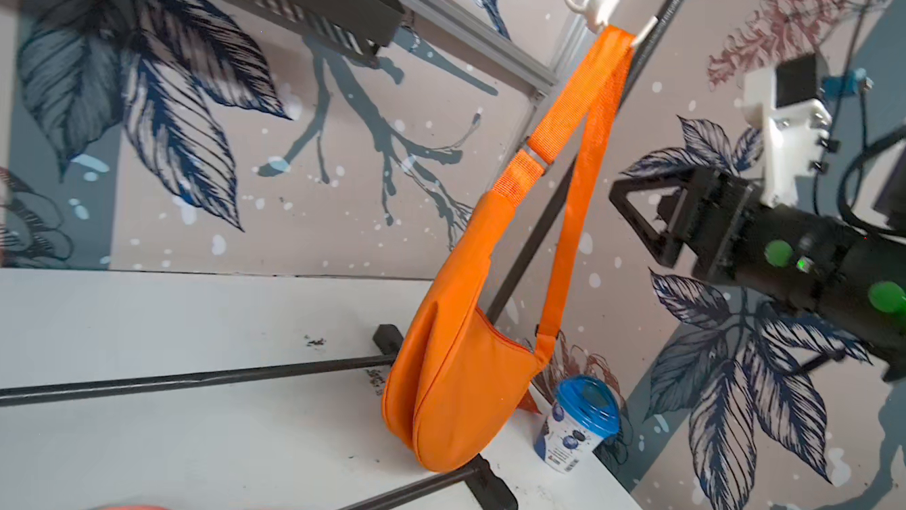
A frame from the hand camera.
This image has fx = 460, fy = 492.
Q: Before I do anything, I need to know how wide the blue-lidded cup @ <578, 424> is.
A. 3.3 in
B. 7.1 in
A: A.
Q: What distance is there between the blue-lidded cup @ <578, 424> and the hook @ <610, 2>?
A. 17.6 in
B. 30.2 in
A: A.
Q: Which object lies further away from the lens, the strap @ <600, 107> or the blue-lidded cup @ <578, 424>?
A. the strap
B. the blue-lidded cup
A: B.
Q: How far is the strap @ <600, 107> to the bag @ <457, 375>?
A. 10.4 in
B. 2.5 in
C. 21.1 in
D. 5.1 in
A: A.
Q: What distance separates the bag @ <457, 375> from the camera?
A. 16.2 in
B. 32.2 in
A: A.
